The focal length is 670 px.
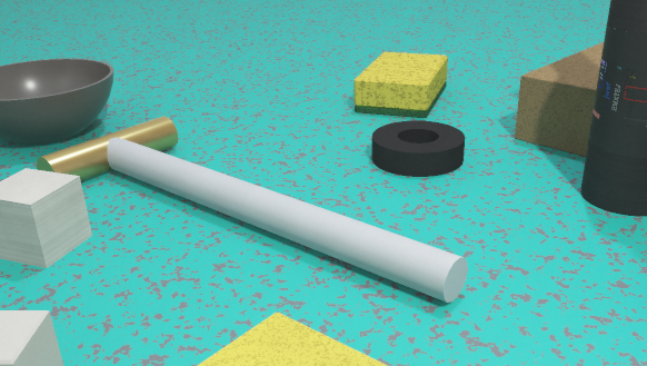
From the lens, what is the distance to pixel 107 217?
0.453 metres

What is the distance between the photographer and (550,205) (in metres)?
0.450

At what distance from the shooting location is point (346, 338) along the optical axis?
32.5 centimetres

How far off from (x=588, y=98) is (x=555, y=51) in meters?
0.346

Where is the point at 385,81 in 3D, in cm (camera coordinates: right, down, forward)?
(5.6, -9.2, 61.7)

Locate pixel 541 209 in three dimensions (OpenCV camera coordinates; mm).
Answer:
(145, 18, 444)

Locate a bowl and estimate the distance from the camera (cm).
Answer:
[36, 112], 54.1 cm

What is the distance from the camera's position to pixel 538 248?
39.8 centimetres

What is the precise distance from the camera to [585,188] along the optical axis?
45.4 cm

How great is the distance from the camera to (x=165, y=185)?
0.472m

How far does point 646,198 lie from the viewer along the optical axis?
42.6 cm

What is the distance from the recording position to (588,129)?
0.514 metres
